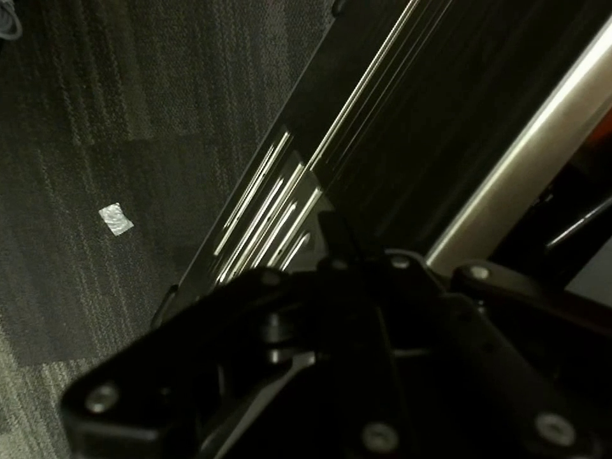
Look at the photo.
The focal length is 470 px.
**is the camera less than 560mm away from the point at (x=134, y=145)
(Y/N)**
N

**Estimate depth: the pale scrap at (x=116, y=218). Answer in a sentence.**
As far as I can tell, the pale scrap at (x=116, y=218) is 995mm from the camera.

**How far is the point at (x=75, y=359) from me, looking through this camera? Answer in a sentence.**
The depth of the point at (x=75, y=359) is 1126mm.

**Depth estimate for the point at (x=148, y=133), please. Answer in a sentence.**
The distance from the camera to the point at (x=148, y=133) comes out to 934mm.

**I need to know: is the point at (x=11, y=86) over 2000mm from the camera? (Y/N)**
N

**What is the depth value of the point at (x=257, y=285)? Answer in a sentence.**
The estimated depth of the point at (x=257, y=285) from the camera is 122mm.

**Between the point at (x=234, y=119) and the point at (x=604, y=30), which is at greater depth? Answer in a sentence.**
Between the point at (x=234, y=119) and the point at (x=604, y=30), the object deeper in the scene is the point at (x=234, y=119).

